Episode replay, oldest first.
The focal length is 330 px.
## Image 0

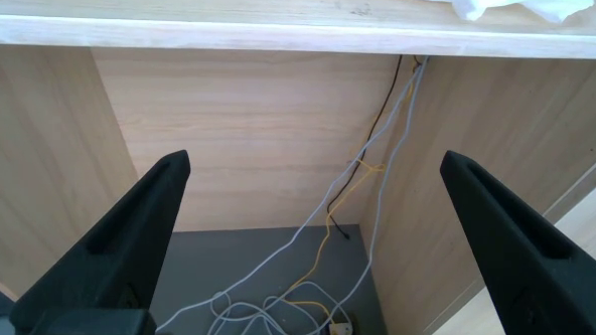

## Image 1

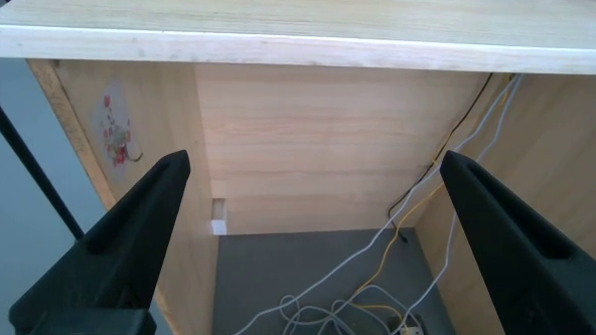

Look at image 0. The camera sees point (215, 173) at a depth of 0.988 metres.
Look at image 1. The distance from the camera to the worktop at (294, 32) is 0.215 metres.
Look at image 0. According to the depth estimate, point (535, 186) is 0.493 metres from the camera.
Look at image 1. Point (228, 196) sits 1.001 metres from the camera.
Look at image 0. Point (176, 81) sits 0.768 metres from the camera.
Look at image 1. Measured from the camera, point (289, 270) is 1.072 metres away.
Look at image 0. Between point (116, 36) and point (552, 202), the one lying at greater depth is point (552, 202).
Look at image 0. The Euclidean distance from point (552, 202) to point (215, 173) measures 0.792 metres.
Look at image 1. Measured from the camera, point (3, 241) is 1.161 metres away.
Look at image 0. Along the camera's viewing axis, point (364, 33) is 0.255 metres out.
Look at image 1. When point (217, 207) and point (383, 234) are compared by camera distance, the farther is point (383, 234).
